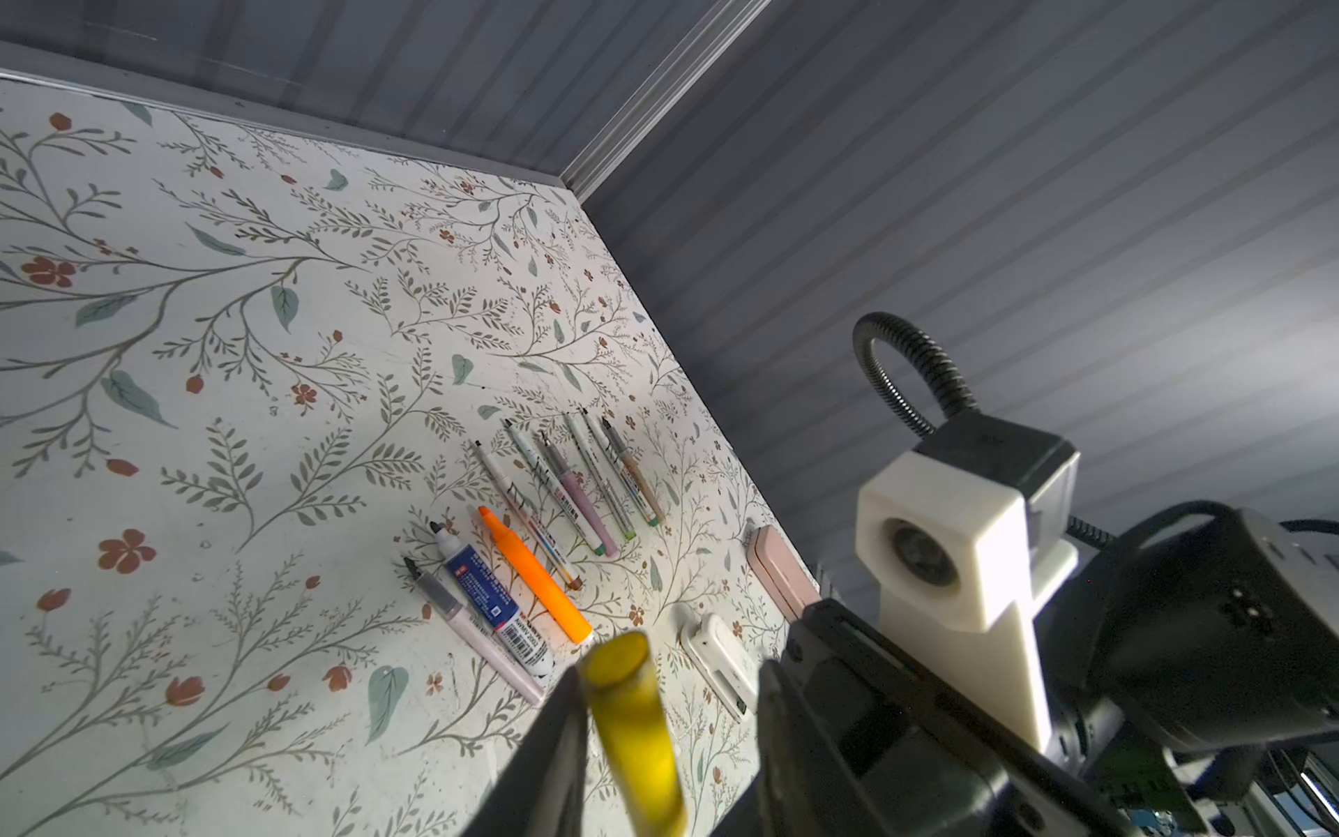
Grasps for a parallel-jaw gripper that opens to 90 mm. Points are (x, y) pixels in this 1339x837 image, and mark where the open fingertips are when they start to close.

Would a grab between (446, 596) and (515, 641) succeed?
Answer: No

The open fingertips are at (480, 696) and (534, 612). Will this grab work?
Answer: Yes

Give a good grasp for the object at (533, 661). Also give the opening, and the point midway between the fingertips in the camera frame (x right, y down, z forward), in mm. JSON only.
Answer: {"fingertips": [[457, 677], [515, 584]], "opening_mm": 67, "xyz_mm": [-117, 125, 302]}

